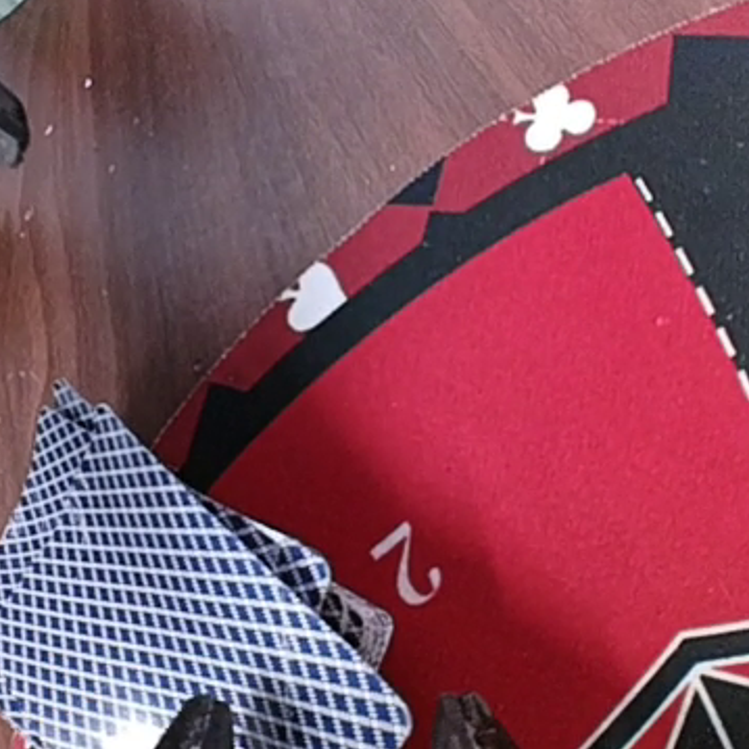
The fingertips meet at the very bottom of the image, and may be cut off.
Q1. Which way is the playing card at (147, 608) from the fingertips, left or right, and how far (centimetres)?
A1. left: 3.2

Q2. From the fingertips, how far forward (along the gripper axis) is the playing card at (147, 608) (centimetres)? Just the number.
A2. 2.6

